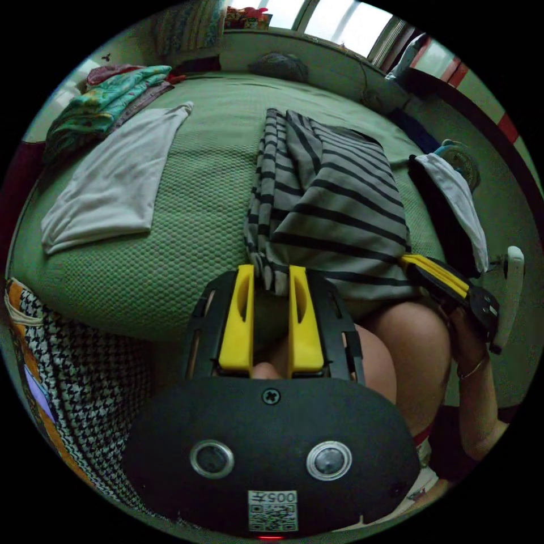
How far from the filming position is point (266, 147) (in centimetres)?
22.9

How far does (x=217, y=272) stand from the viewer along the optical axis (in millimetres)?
202

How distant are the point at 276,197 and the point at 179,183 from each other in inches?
6.44

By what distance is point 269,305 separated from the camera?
19.9 centimetres

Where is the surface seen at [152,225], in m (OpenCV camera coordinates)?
(-0.184, -0.077, 0.191)

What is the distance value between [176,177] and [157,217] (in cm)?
7.9

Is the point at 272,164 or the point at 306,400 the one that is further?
the point at 272,164

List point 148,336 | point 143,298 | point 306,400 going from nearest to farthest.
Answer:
point 306,400 < point 143,298 < point 148,336

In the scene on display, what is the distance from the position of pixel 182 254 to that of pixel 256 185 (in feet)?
0.51

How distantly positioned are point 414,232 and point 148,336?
582 mm

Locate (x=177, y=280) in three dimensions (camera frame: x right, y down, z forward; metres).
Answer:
(-0.131, 0.004, 0.191)

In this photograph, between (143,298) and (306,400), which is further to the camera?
(143,298)

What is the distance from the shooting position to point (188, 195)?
21.1 cm

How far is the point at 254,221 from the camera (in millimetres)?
209

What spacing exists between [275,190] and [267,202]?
24mm

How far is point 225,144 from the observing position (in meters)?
0.24

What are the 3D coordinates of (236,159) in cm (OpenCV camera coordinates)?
(-6.9, -21.2, 23.8)

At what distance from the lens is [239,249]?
8.51 inches

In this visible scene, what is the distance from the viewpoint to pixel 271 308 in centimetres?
20.1

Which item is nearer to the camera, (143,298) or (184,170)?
(143,298)

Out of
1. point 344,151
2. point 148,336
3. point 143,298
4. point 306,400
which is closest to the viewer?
point 306,400

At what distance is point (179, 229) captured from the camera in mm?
199

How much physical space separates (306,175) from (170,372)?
868 mm
